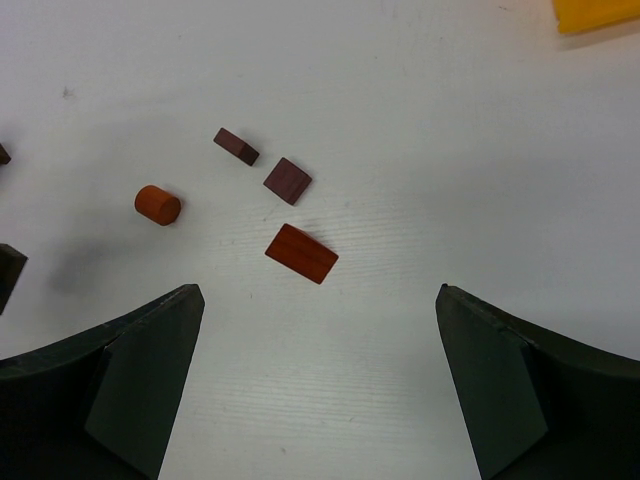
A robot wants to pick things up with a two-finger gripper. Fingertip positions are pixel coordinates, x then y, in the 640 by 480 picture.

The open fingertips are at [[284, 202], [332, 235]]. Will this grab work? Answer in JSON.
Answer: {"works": false, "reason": "finger_hits_object"}

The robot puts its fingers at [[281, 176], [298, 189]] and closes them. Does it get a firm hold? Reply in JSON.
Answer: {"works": false, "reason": "too_narrow"}

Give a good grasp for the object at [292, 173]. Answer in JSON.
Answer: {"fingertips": [[267, 166], [312, 200]]}

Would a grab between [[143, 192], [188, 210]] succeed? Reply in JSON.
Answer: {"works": true}

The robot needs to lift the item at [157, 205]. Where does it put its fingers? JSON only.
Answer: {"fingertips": [[163, 246], [169, 169]]}

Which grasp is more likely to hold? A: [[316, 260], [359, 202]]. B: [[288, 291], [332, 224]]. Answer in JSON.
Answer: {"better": "B", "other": "finger_hits_object"}

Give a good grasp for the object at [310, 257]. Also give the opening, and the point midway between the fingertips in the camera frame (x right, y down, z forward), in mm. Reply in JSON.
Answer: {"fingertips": [[287, 280], [322, 228]], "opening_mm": 52, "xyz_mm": [-9, 14, 326]}

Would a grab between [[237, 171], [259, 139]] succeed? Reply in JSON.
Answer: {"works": true}

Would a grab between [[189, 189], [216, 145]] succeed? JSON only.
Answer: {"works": false, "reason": "finger_hits_object"}

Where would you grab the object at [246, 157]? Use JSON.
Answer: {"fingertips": [[229, 167], [252, 133]]}

